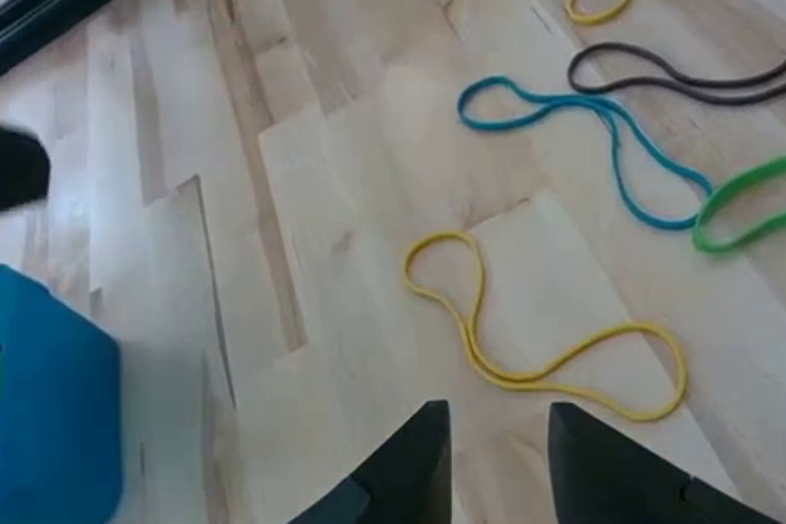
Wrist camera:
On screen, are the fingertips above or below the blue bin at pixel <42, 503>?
Above
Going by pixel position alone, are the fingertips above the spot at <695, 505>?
Yes
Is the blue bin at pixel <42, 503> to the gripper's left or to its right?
Left
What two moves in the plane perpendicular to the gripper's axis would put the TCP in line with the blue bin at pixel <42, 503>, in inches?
Left by 7.0 inches and down by 3.7 inches
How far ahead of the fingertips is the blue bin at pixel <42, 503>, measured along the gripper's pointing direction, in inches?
4.0 inches
